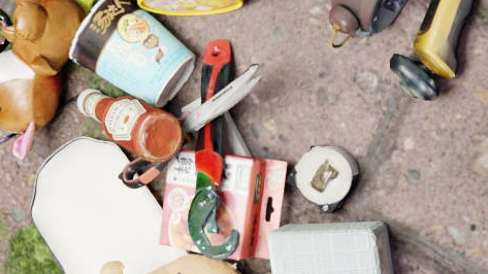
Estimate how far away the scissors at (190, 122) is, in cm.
106.1
